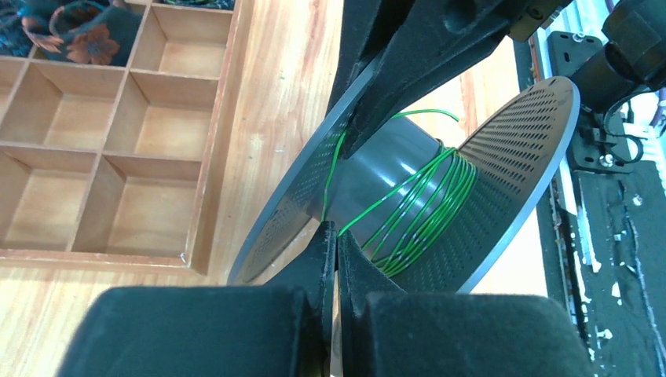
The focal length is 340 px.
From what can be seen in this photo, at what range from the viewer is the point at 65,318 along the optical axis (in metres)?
0.270

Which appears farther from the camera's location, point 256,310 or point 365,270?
point 365,270

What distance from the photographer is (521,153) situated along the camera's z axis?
129 millimetres

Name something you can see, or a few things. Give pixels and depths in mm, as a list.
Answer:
- perforated flanges (510, 173): 127 mm

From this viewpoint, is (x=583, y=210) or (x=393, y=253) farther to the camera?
(x=583, y=210)

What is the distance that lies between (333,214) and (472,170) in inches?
2.78

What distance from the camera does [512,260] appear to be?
1.073 feet

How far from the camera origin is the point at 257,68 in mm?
380

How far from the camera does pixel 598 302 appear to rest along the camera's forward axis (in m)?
0.320

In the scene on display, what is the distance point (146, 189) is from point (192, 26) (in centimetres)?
18.3

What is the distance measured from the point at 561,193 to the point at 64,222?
1.601 ft

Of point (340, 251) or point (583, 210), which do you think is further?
point (583, 210)

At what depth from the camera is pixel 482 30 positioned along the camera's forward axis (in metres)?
0.110

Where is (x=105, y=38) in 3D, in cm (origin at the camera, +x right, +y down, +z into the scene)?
(-20.3, -13.4, 29.1)

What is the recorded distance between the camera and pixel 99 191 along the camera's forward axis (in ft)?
0.895

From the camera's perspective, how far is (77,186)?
0.306 metres

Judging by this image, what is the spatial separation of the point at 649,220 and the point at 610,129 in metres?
0.107

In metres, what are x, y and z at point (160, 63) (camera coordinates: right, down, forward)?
(-0.193, -0.139, 0.364)
